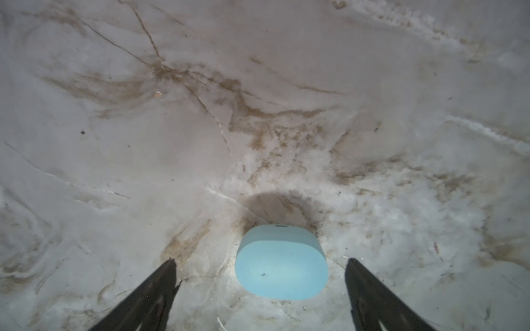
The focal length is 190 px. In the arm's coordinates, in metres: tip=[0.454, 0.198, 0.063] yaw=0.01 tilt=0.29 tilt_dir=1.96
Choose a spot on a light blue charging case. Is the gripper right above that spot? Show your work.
Light blue charging case: pixel (280, 259)
Where the gripper would land: (265, 244)
Error right in the picture: about 0.009 m
Error up in the picture: about -0.008 m
Picture right, in the arm's axes = (cos(yaw), sin(yaw)) = (cos(0.01), sin(0.01)) = (1.000, 0.010)
Picture up, in the arm's axes = (-sin(yaw), cos(yaw)) = (-0.010, 1.000)
Move = error right * picture right + error up * picture up = 0.009 * (1.000, 0.010) + (-0.008) * (-0.010, 1.000) = (0.009, -0.008) m
Target = tip + move = (0.454, 0.198) + (0.009, -0.008) = (0.463, 0.190) m
Distance to move = sqrt(0.009^2 + (-0.008)^2) = 0.012 m
Lined up (within 0.02 m)? 0.012 < 0.02, so yes
